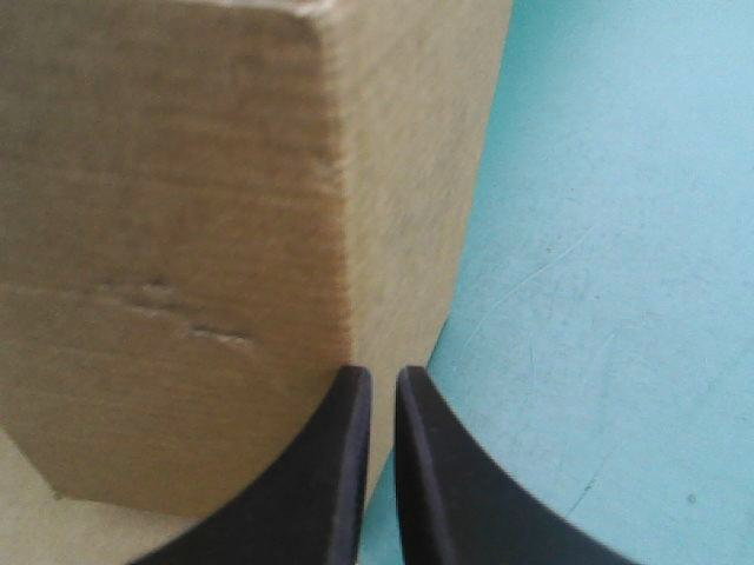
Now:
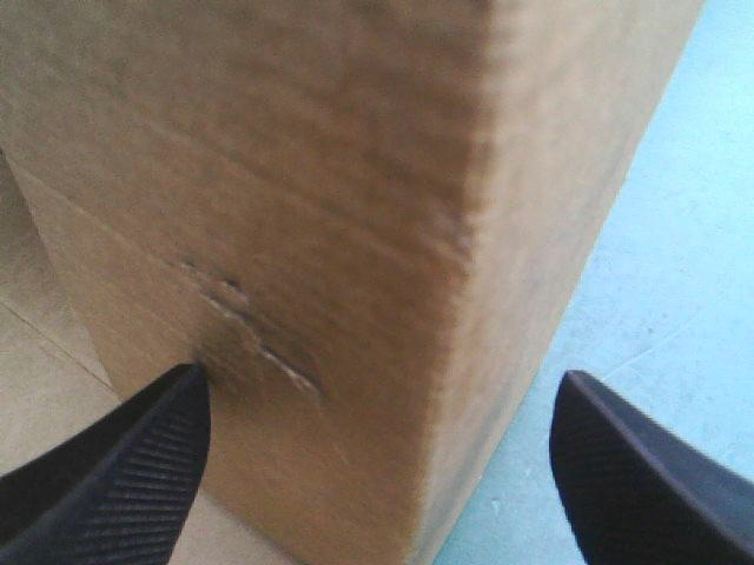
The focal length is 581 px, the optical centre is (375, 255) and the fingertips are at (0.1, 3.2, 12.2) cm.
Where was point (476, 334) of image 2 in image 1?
[361, 245]
